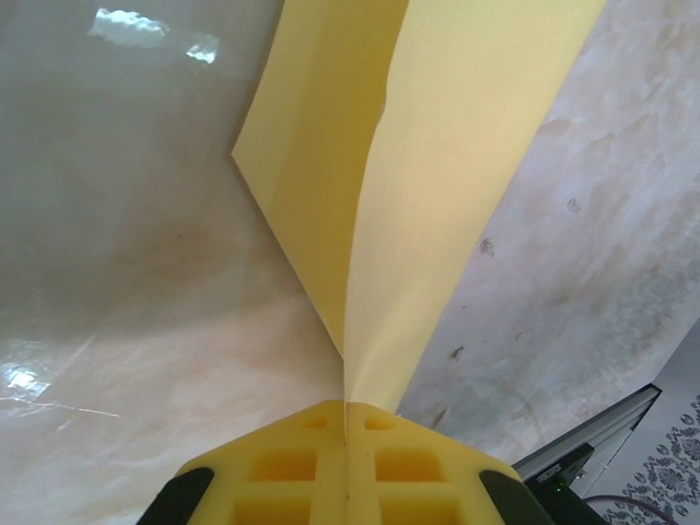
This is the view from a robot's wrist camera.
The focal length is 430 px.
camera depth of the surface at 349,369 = 14.5 centimeters
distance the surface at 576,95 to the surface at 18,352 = 17.1 centimeters
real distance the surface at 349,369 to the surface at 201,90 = 9.9 centimeters
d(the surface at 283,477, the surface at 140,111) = 6.8 centimeters
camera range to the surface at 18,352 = 8.1 centimeters
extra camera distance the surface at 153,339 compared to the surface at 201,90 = 2.0 centimeters
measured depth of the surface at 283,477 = 7.4 centimeters
